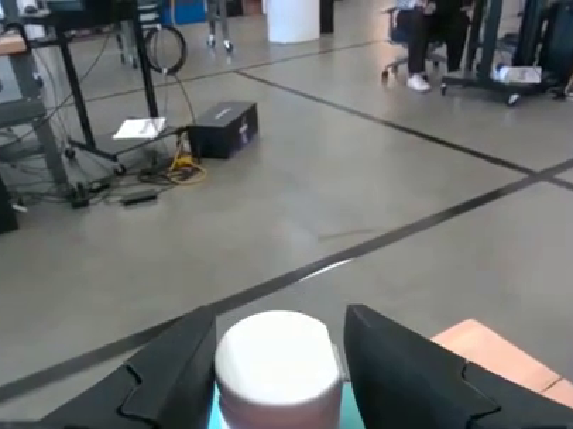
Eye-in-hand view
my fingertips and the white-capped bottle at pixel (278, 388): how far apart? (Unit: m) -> Something like 0.022m.
